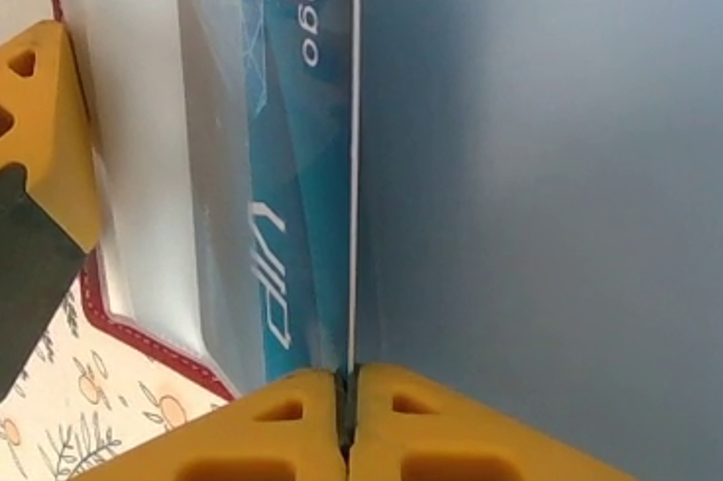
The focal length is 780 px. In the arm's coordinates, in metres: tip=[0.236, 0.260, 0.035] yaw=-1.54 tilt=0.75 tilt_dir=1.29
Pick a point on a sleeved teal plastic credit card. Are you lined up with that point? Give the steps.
Sleeved teal plastic credit card: pixel (283, 130)
Where the gripper would land, going straight down: (442, 346)
Gap right in the image ≈ -0.014 m
Gap up in the image ≈ 0.031 m
Image right, in the arm's axes = (cos(yaw), sin(yaw)) = (cos(-1.54), sin(-1.54)) = (0.031, -1.000)
Image up, in the arm's axes = (-sin(yaw), cos(yaw)) = (1.000, 0.031)
Move = gap right × image right + gap up × image up = -0.014 × (0.031, -1.000) + 0.031 × (1.000, 0.031) = (0.031, 0.015) m
Target = tip + move = (0.236, 0.260) + (0.031, 0.015) = (0.267, 0.275) m
Distance to move = √(0.031² + 0.015²) = 0.034 m
Lined up (within 0.02 m)? 0.034 ≥ 0.02, so no
